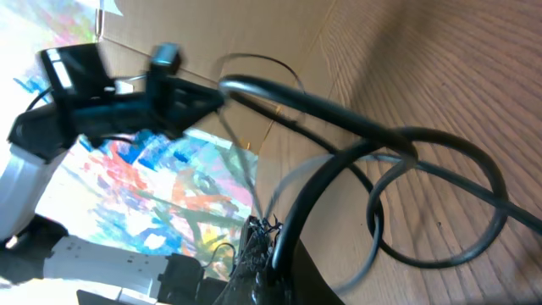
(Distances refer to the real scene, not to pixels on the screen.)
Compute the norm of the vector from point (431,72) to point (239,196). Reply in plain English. As the crow flies, point (431,72) to point (239,196) is 101.2 cm.
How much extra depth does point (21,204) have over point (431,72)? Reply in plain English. Point (21,204) is farther from the camera than point (431,72) by 15.5 cm.
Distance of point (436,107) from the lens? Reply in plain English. Point (436,107) is at a depth of 23.8 cm.
